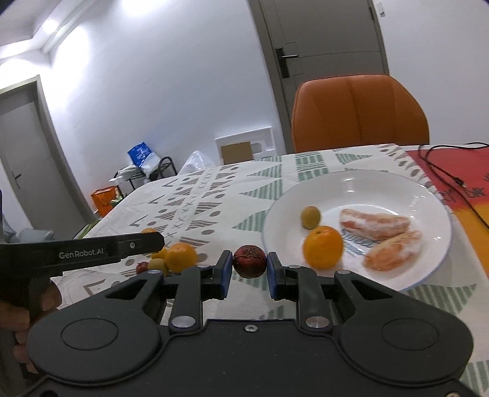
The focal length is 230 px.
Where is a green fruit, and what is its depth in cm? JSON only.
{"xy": [310, 216], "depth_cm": 25.9}
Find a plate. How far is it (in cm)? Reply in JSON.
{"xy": [382, 183], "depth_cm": 26.5}
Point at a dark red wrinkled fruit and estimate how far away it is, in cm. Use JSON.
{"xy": [249, 261], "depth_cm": 12.3}
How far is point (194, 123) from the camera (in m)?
1.74
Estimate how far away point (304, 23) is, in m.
1.19
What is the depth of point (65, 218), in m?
2.03
